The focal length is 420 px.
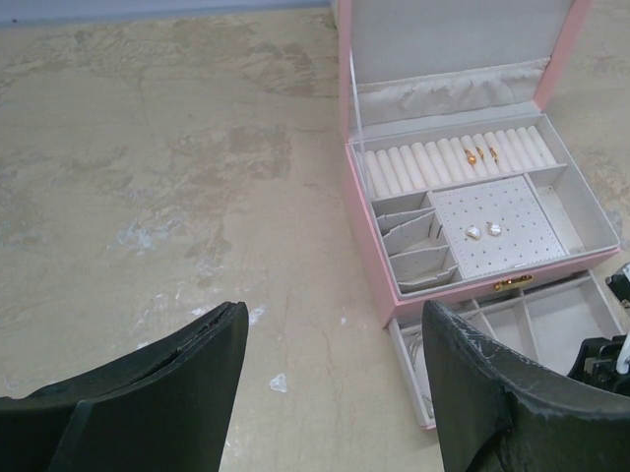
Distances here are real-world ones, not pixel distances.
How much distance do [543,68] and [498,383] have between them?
45.1 cm

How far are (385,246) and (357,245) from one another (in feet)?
0.23

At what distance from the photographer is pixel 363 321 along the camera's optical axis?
1.379 ft

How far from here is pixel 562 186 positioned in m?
0.43

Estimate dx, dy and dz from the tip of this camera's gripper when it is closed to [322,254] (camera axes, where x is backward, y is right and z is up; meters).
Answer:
(-0.304, 0.002, 0.007)

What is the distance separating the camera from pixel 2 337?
1.357ft

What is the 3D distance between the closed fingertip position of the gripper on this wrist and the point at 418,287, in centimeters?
23.2

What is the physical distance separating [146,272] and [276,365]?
0.534 ft

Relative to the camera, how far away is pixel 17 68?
0.57 metres

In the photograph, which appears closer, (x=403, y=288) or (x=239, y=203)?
(x=403, y=288)

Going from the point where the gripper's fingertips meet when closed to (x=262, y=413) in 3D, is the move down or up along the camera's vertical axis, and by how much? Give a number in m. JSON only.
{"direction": "down", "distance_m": 0.133}

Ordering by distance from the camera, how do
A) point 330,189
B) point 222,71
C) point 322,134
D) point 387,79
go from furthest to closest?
1. point 222,71
2. point 322,134
3. point 330,189
4. point 387,79

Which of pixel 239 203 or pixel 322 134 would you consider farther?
pixel 322 134

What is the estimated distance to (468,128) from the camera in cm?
43.6

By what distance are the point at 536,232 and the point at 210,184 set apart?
0.35 m

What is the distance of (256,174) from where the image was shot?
1.631 feet

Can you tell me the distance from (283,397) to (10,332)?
0.855 feet

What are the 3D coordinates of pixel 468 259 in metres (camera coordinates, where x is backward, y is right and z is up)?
(-0.369, 0.138, -0.021)

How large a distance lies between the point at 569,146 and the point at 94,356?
1.954ft

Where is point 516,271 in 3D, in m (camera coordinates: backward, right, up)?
(-0.357, 0.178, -0.032)

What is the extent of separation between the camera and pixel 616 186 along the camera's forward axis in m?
0.50

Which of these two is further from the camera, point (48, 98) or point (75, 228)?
point (48, 98)

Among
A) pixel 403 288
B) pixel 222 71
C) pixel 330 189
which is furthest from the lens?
pixel 222 71

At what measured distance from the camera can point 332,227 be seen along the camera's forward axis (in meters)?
0.47

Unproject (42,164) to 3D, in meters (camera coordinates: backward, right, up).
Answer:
(-0.500, -0.302, 0.079)

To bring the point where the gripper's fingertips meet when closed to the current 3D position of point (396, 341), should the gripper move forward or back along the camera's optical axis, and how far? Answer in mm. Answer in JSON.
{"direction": "forward", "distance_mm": 236}

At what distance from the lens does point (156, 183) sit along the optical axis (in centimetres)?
49.1
